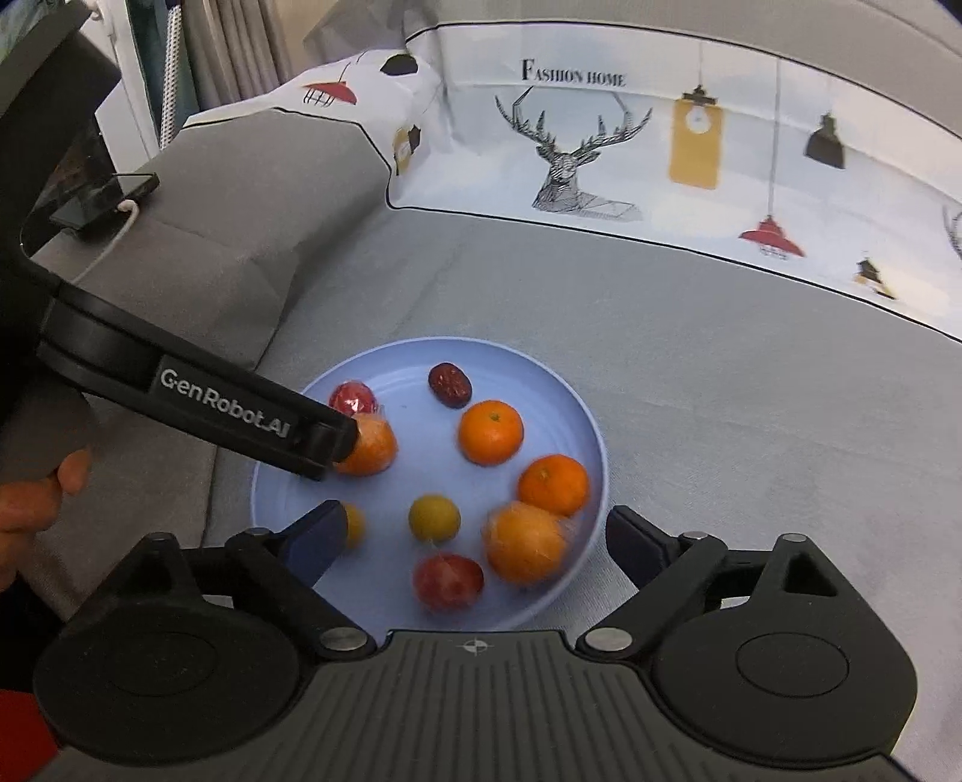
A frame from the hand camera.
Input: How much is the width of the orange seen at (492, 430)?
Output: About 0.036 m
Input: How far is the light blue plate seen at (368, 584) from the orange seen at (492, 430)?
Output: About 0.106 m
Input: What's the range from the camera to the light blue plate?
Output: About 0.214 m
